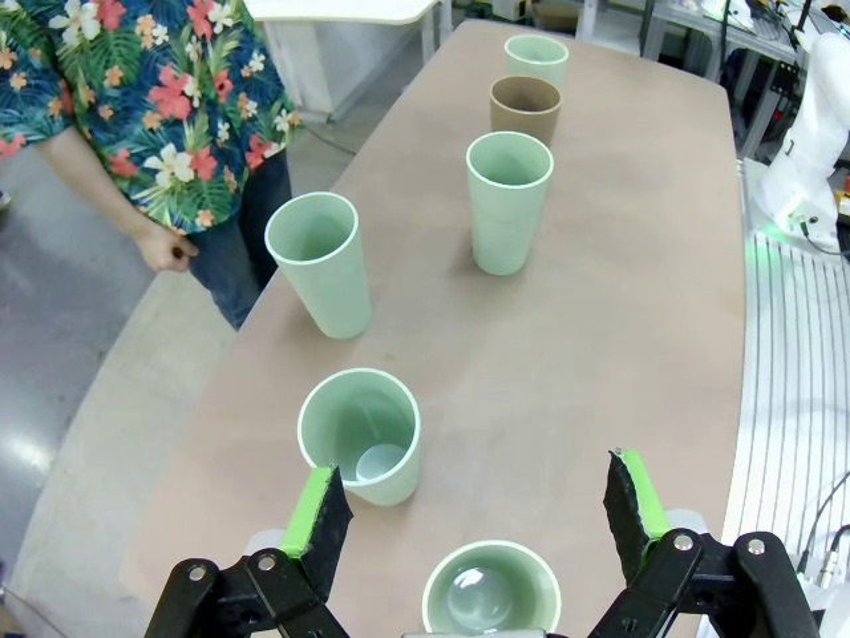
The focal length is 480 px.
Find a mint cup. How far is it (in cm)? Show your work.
Location: (509, 165)
Opposite edges: (472, 203), (542, 203)
Size in the image = 542 - 472 = 70 px
Real size ≈ 7.3 cm
Distance = focal length * real size / size in the image = 480 * 7.3 / 70 = 50.1 cm
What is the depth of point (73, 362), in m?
1.640
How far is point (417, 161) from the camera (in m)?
0.702
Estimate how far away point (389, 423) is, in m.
0.428
